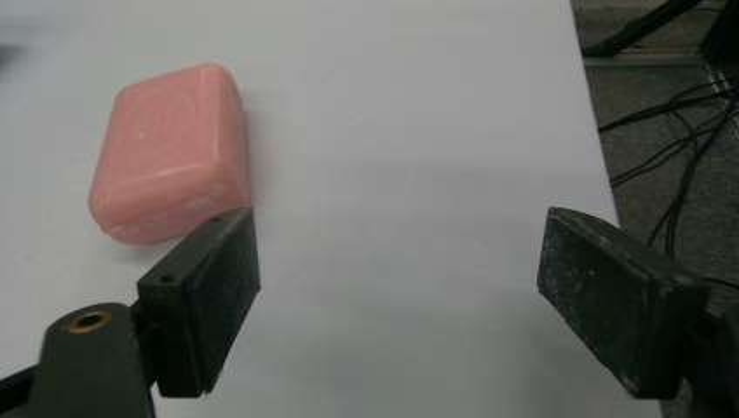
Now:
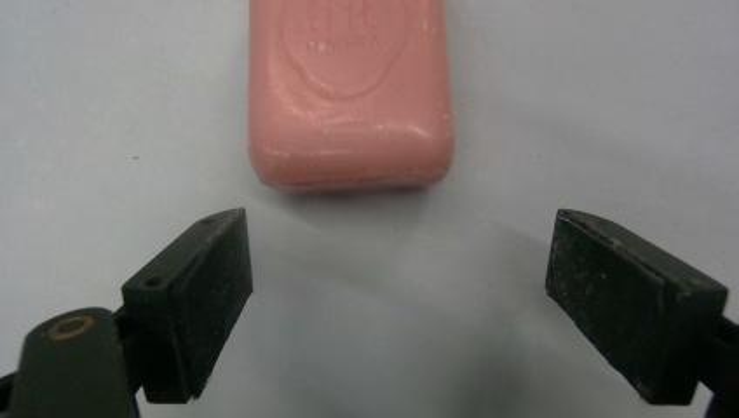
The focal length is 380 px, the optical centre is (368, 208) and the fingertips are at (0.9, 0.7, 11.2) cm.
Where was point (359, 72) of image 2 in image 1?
[163, 143]
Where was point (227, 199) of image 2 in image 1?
[92, 268]
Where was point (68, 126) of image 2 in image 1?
out of view
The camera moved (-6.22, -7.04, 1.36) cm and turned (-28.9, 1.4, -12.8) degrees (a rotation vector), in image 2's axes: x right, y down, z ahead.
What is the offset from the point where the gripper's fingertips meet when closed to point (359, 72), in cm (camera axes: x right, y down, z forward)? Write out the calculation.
Match in image 1: (163, 143)
Lens distortion: small
Without the rotation = (163, 143) rotated by (28.9, -1.4, 12.8) degrees = (137, -165)
Parallax in y = -165 − 72 = -237 px
Pixels from centre = -165 − 208 = -373 px
Depth = (focal length × move down − pixels from centre × move ahead) / parallax = (380 × (-7.04) − (-373) × 1.36) / (-237) = (-2675.2 − (-507.28)) / (-237) = -2167.92 / (-237) = 9.1 cm
Right of the camera = (x − centre x) × depth / focal length = (359 − 368) × 9.1 / 380 = -0.2 cm
Down from the camera = (y − centre y) × depth / focal length = (72 − 208) × 9.1 / 380 = -3.3 cm
From the fingertips = (right, down, depth) − fingertips = (-0.2, -3.3, 9.1) − (0.9, 0.7, 11.2) = (-1.1, -4.0, -2.1) cm
Between the fingers? no
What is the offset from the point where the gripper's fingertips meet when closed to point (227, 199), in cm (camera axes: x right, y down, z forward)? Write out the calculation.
Match in image 1: (92, 268)
Lens distortion: small
Without the rotation = (92, 268) rotated by (28.9, -1.4, 12.8) degrees = (66, -3)
Parallax in y = -3 − 199 = -202 px
Pixels from centre = -3 − 208 = -211 px
Depth = (focal length × move down − pixels from centre × move ahead) / parallax = (380 × (-7.04) − (-211) × 1.36) / (-202) = (-2675.2 − (-286.96)) / (-202) = -2388.24 / (-202) = 11.8 cm
Right of the camera = (x − centre x) × depth / focal length = (227 − 368) × 11.8 / 380 = -4.4 cm
Down from the camera = (y − centre y) × depth / focal length = (199 − 208) × 11.8 / 380 = -0.3 cm
From the fingertips = (right, down, depth) − fingertips = (-4.4, -0.3, 11.8) − (0.9, 0.7, 11.2) = (-5.3, -1.0, 0.6) cm
Between the fingers? no
